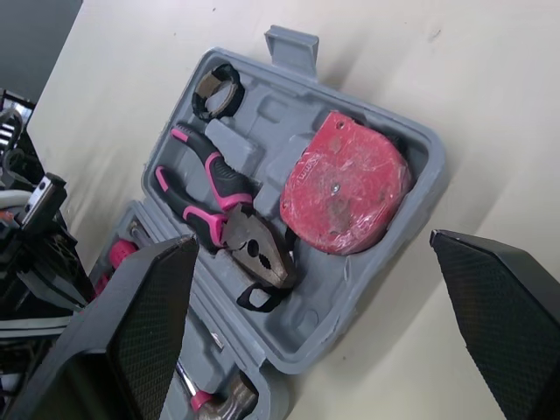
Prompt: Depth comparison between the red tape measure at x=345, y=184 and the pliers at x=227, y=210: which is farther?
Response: the pliers

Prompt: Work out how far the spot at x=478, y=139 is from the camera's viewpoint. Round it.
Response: 5 inches

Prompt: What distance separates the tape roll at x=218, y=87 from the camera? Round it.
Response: 10 inches

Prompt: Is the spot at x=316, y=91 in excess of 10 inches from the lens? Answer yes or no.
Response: no

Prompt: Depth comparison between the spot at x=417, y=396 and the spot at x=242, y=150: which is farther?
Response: the spot at x=242, y=150

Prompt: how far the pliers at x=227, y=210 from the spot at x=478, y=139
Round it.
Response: 5 inches

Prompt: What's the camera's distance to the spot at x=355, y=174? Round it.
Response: 6 inches

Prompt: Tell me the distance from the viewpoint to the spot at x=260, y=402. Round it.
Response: 6 inches

